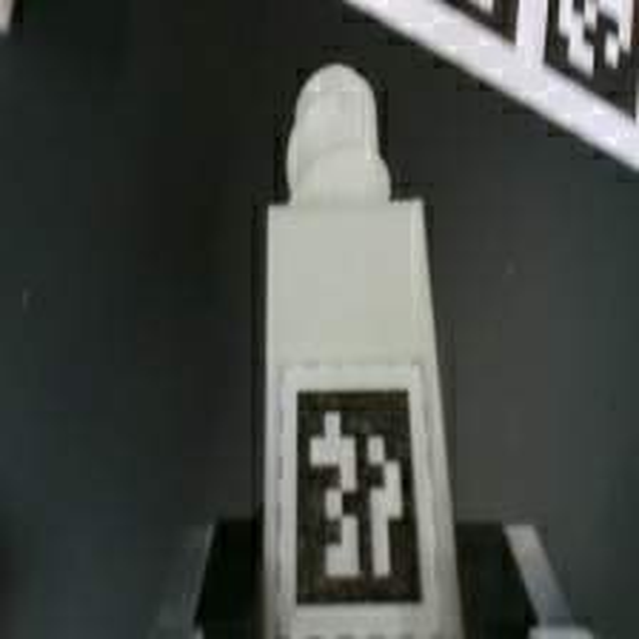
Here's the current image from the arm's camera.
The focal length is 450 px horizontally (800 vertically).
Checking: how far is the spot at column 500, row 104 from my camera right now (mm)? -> 184mm
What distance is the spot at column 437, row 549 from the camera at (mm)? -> 74mm
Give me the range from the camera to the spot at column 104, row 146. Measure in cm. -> 14.8cm
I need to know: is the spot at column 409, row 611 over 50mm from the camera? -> Yes
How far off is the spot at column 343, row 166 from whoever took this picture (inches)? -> 3.6in
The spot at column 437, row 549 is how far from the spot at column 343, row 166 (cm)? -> 4.5cm
